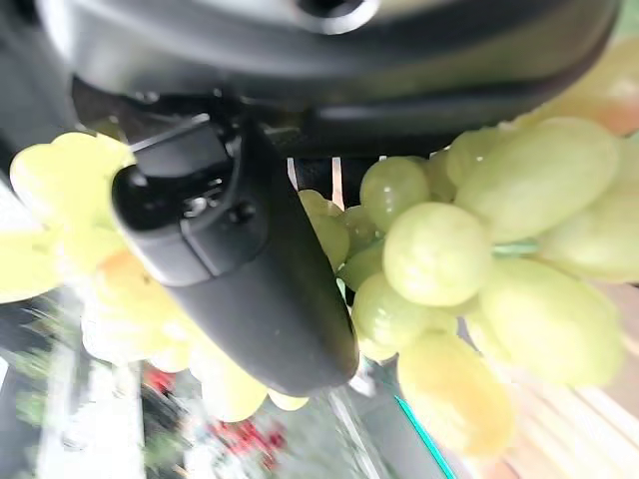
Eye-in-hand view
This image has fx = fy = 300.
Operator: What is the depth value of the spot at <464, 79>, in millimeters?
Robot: 53 mm.
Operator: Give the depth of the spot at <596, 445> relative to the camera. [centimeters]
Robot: 41.7 cm.
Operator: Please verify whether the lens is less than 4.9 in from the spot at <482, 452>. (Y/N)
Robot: Y.
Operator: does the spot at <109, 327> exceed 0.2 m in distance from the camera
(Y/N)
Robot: N.
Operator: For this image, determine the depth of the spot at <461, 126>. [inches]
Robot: 2.6 in.
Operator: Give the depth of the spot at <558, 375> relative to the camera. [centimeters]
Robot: 6.9 cm.
